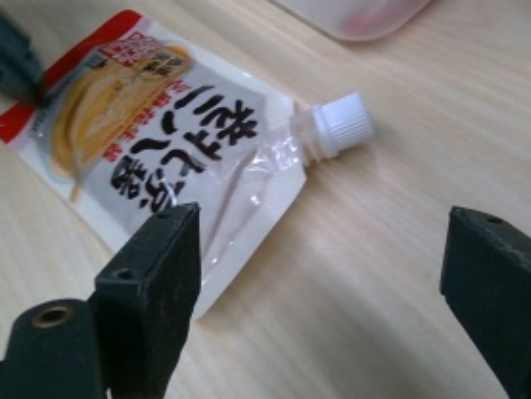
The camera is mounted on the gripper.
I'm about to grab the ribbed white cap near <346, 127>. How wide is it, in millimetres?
About 18mm, judging by the image.
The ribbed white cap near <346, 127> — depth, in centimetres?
It's 14.9cm away.
